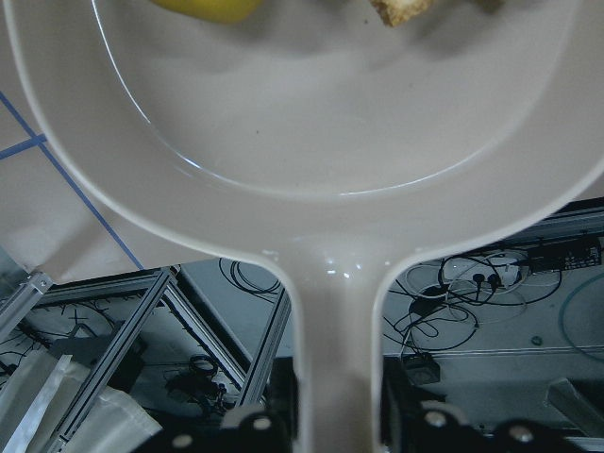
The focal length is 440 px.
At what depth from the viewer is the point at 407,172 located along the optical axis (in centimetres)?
19.0

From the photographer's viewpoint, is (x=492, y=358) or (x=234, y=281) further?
(x=234, y=281)

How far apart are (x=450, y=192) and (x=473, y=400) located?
1.982 meters

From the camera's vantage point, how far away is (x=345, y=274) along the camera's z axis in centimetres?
14.4

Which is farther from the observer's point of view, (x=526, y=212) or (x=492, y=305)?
(x=492, y=305)

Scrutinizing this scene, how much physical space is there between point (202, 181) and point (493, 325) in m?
1.593

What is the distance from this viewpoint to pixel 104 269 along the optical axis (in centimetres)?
67.7

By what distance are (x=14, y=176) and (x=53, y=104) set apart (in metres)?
0.541

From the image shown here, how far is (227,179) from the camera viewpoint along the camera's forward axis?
19.6 cm

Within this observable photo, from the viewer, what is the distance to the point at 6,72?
48.6cm

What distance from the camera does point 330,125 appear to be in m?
0.194

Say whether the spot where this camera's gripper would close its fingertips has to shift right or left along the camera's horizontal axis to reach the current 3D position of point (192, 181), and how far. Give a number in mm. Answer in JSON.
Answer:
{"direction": "left", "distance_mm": 60}

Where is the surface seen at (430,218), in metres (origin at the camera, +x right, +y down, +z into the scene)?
(0.046, -0.002, 0.161)

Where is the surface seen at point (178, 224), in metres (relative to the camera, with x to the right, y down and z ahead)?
(-0.045, 0.000, 0.152)

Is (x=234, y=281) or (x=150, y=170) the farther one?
(x=234, y=281)

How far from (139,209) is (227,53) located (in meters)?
0.081

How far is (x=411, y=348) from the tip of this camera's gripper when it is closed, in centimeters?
170.2

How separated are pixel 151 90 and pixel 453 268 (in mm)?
1346

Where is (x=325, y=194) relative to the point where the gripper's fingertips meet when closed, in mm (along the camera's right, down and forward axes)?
(-3, -73, 34)

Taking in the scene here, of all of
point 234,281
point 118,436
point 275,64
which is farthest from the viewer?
point 234,281

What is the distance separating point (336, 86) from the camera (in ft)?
0.625

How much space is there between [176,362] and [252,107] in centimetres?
227.9

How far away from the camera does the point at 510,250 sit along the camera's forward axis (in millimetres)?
1332

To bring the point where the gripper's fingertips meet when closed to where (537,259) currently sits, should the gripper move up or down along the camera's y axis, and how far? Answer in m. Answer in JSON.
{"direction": "down", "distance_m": 0.048}

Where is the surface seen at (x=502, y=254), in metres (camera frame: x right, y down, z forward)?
(0.596, 0.093, 1.329)

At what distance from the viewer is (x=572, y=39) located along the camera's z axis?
16.4cm

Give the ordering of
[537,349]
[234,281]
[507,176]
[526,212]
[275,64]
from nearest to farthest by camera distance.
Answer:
[526,212], [507,176], [275,64], [537,349], [234,281]
